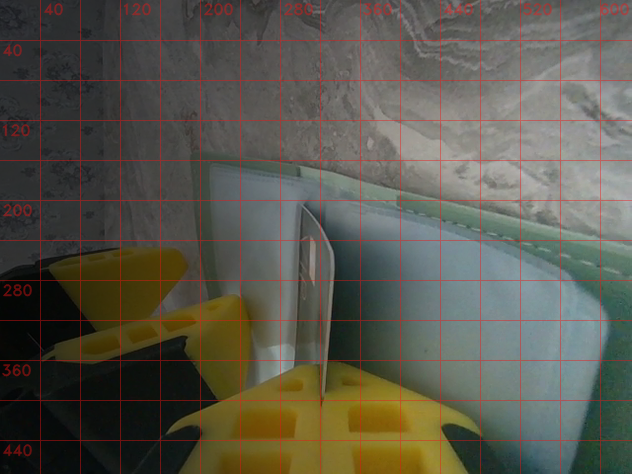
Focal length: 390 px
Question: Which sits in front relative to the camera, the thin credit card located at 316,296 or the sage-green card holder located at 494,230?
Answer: Of the thin credit card located at 316,296 and the sage-green card holder located at 494,230, the lower depth value goes to the sage-green card holder.

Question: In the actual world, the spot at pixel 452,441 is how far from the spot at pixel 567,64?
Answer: Between the spot at pixel 452,441 and the spot at pixel 567,64, the distance is 62 mm.

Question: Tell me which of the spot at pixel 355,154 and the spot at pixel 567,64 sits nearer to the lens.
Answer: Of the spot at pixel 567,64 and the spot at pixel 355,154, the one nearer the lens is the spot at pixel 567,64.

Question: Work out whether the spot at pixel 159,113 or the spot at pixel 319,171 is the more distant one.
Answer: Of the spot at pixel 159,113 and the spot at pixel 319,171, the one with the larger depth is the spot at pixel 159,113.

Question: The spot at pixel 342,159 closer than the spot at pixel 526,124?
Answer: no

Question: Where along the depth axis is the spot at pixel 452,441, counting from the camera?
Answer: The range from the camera to the spot at pixel 452,441 is 58 mm.

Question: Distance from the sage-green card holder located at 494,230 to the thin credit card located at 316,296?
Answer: The vector from the thin credit card located at 316,296 to the sage-green card holder located at 494,230 has a length of 53 mm.

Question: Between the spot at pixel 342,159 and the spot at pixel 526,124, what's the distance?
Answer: The estimated distance from the spot at pixel 526,124 to the spot at pixel 342,159 is 50 mm.

